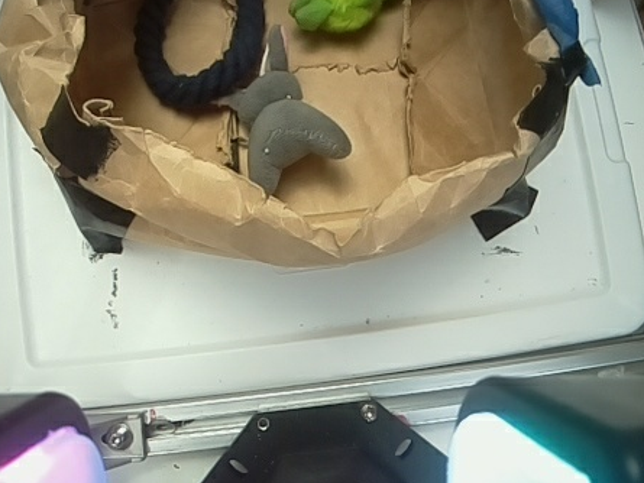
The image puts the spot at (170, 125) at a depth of 28.4 centimeters.
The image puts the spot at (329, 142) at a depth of 24.7 centimeters.
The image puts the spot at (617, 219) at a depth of 30.6 centimeters.
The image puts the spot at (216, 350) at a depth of 27.3 centimeters.
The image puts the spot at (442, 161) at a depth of 29.0 centimeters.
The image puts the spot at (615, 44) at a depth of 32.6 centimeters.
